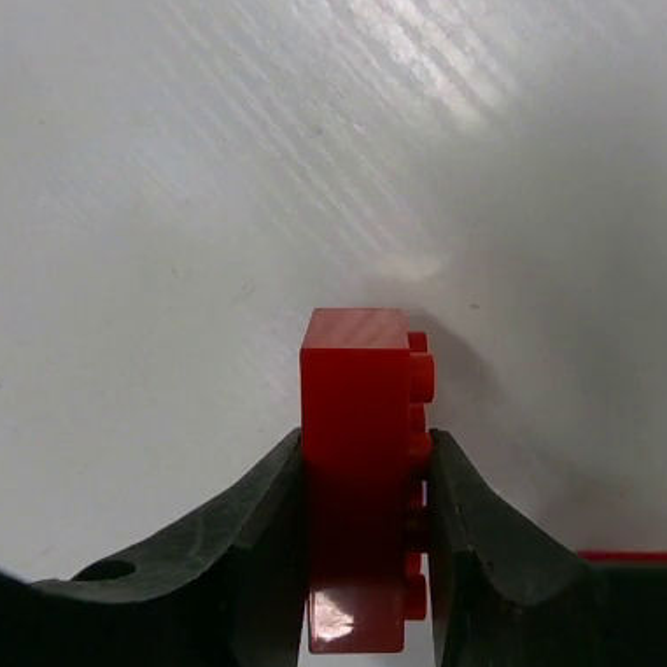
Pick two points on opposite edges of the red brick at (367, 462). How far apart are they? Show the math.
True span ≈ 6.8 cm
Endpoints: (367, 308), (367, 652)
Apparent span = 652 − 308 = 344 px
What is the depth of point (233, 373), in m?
0.17
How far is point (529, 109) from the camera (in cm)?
14.7
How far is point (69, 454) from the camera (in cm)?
19.0
